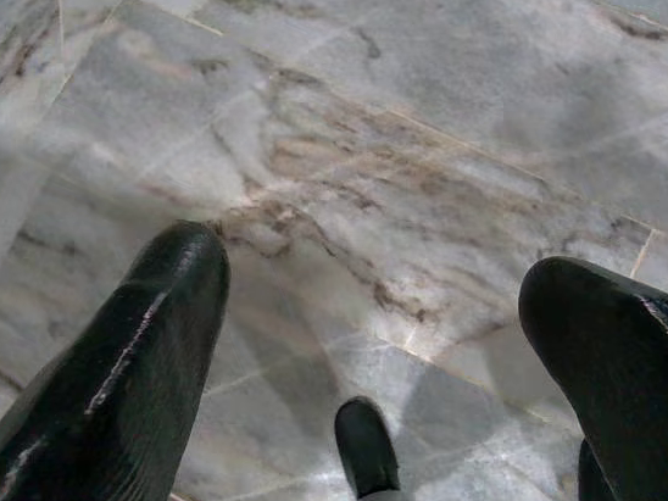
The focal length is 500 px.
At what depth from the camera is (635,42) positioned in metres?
0.74

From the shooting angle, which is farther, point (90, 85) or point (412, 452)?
point (90, 85)

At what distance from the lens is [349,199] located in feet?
2.37

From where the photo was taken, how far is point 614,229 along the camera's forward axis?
2.288 feet

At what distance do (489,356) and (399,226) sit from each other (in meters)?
0.22

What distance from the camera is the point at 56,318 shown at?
0.73m

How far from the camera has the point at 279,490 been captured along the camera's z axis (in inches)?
26.20

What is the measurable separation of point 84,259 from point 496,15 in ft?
2.38

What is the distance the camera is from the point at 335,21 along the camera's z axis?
30.16 inches

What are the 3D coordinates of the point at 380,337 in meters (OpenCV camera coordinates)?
(0.065, 0.119, 0.684)

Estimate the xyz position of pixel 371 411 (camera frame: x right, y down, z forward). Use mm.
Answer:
(50, 214, 663)

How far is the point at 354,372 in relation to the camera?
2.226ft

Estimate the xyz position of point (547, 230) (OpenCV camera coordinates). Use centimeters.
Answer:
(30.7, -2.8, 70.1)

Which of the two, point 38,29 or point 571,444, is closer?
point 571,444

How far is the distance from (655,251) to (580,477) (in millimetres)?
328

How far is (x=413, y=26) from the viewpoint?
0.76 metres

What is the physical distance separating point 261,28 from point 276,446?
2.028ft

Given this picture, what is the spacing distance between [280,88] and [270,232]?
0.22m

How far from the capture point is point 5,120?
0.78 meters

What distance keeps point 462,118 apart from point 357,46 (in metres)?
0.20
